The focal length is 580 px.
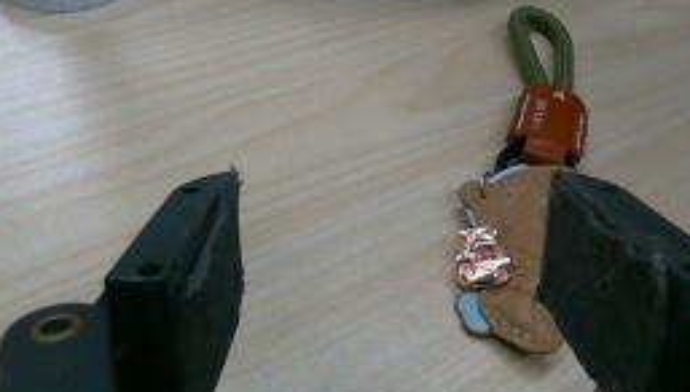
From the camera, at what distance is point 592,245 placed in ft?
0.280

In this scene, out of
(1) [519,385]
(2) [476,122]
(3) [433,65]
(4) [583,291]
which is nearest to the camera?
(4) [583,291]

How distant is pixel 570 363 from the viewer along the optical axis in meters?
0.145

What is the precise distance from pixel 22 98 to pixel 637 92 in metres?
0.230

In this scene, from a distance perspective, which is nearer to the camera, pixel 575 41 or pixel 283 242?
pixel 283 242

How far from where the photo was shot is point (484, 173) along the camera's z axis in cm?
19.0

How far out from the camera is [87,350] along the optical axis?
62mm

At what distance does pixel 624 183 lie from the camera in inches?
7.62

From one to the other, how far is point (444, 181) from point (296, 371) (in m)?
0.079

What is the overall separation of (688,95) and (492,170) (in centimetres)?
10.7

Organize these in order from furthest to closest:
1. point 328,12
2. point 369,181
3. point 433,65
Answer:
point 328,12 > point 433,65 > point 369,181

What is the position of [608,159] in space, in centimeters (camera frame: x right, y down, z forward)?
(9.2, -1.3, 20.2)

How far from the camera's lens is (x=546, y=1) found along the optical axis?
28.1 centimetres

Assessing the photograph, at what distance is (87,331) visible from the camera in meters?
0.065

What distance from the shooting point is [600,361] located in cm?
8.4

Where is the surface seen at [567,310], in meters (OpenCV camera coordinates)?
(0.036, 0.018, 0.094)

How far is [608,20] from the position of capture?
0.897 feet

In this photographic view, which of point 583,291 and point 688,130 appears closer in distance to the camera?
point 583,291

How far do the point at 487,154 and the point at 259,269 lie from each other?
0.291ft

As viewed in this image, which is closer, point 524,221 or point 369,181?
point 524,221

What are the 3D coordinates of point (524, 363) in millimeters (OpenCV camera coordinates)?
(44, 41, 143)

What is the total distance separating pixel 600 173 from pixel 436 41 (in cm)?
8.9

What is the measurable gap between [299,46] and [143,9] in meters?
0.068
